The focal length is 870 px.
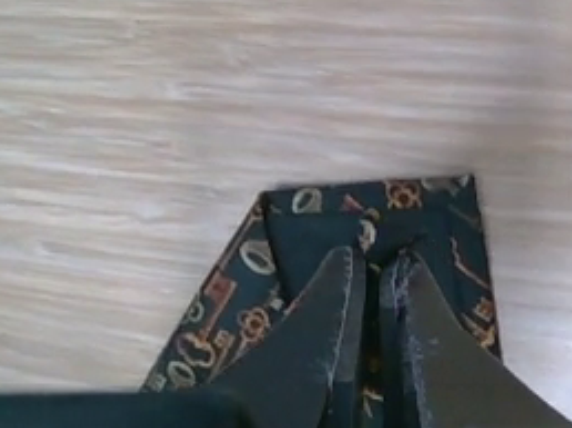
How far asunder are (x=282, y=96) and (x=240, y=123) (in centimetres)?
1.5

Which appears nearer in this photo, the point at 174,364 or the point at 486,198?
the point at 486,198

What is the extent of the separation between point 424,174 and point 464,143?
0.013m

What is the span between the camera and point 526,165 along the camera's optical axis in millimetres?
211

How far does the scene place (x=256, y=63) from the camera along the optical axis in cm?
23.6

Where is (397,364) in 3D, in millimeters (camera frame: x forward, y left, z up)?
(96, -12, -17)

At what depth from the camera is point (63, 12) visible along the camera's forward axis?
0.850 feet

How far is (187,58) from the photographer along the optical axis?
9.64 inches

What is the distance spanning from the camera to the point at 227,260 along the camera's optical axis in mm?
242

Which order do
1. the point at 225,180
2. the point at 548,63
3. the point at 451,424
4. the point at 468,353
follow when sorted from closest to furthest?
the point at 451,424 → the point at 468,353 → the point at 548,63 → the point at 225,180

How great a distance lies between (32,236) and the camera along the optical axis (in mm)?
279

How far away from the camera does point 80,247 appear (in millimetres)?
272

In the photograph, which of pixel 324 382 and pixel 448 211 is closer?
pixel 324 382

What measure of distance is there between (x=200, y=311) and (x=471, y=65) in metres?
0.100

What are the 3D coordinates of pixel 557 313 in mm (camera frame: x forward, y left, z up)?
(215, -69, -25)

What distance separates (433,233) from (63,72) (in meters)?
0.121

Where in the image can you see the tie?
(344, 218)

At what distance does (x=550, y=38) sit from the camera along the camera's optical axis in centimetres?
20.3
